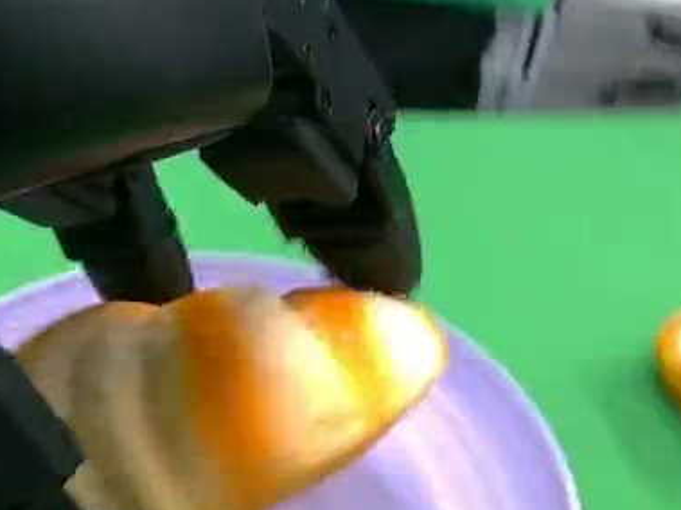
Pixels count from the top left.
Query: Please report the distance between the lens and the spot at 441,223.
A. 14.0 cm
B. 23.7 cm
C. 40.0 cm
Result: C
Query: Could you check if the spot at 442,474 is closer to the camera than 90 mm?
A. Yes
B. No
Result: B
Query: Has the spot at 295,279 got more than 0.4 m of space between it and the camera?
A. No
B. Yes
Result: A
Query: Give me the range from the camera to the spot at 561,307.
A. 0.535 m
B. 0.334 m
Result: B
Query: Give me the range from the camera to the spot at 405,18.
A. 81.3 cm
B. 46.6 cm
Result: A
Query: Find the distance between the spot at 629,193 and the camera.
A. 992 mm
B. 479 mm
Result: B
